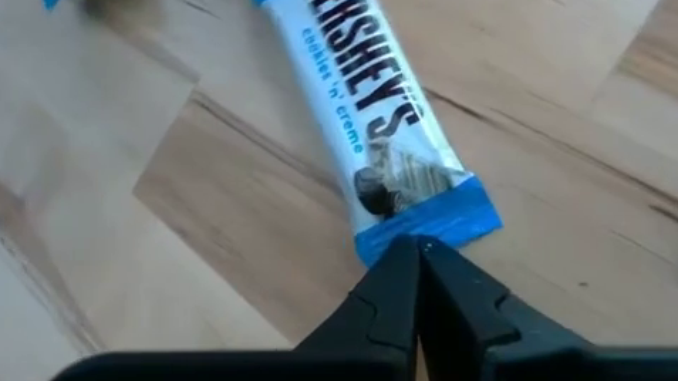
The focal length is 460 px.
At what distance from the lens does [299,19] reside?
0.418ft

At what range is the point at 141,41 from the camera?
0.156 metres

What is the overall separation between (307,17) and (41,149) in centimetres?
11.0

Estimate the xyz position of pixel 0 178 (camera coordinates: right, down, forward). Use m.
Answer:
(-0.122, -0.005, 0.176)

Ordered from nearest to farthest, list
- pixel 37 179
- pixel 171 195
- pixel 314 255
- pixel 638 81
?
pixel 638 81 → pixel 314 255 → pixel 171 195 → pixel 37 179

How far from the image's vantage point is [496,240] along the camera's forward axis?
10.5 centimetres

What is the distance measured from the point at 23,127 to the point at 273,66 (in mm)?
104

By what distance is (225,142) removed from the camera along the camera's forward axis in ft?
0.453

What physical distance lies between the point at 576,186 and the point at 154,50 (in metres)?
0.133

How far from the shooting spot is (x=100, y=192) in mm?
156

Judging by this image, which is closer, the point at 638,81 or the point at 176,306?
the point at 638,81

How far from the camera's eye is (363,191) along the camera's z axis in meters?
0.115

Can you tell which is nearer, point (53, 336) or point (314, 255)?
point (314, 255)

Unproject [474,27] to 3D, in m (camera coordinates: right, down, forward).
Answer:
(0.034, -0.041, 0.111)

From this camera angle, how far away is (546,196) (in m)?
0.101

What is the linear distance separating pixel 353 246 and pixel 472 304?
0.171 ft

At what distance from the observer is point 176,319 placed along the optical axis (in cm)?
13.8

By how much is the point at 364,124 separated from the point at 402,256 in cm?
4.0

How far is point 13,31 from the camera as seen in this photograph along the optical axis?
7.19 inches

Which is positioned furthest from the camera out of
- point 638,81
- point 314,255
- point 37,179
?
point 37,179

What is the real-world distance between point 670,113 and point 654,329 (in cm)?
4.6

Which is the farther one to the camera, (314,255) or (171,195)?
(171,195)

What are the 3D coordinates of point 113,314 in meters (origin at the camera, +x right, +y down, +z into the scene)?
(-0.069, 0.038, 0.148)
